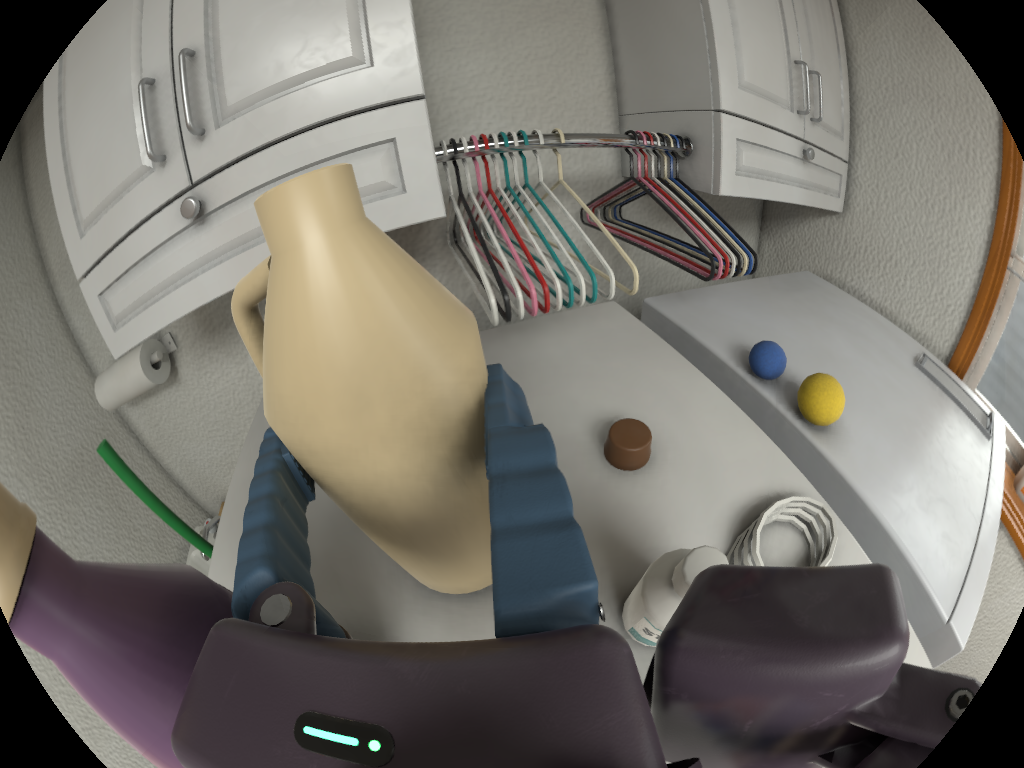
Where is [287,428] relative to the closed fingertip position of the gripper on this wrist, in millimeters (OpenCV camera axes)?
(-73, 11, -84)

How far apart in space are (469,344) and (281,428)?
0.280 feet

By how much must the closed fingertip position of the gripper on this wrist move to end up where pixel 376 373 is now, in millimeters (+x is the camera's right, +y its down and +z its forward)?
(-33, -9, -84)

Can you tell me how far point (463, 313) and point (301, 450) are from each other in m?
0.091

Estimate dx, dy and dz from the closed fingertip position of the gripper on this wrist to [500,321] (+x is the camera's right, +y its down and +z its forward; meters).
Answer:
(-0.015, -0.160, 0.628)

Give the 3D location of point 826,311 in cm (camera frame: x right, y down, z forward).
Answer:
(71.3, -16.4, 51.3)

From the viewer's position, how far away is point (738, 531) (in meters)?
0.237

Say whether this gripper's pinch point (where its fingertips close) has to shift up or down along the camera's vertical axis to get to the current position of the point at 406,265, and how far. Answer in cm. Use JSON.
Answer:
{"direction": "up", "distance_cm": 5.4}

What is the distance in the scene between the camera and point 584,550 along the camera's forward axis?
0.218 ft

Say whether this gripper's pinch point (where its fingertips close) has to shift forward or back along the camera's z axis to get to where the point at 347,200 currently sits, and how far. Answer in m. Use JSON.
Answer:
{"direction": "back", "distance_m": 0.090}

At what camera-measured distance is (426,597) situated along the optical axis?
0.235 metres

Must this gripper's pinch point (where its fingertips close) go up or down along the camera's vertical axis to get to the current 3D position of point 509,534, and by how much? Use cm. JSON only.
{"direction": "down", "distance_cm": 3.0}

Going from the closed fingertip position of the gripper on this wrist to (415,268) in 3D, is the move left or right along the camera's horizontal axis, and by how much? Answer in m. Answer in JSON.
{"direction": "left", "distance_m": 0.027}

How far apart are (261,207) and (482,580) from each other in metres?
0.254

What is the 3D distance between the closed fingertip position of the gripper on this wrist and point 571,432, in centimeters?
19.3

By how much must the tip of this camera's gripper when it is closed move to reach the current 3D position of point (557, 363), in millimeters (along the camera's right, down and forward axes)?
(77, -34, 272)

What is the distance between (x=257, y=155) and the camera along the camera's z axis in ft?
0.784

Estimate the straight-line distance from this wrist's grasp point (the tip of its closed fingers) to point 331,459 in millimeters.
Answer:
99

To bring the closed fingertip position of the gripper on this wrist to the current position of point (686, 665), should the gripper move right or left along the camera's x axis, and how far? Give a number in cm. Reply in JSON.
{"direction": "right", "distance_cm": 5.0}

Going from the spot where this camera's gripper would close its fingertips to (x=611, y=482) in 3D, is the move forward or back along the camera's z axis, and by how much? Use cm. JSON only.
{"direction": "forward", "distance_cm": 11.3}
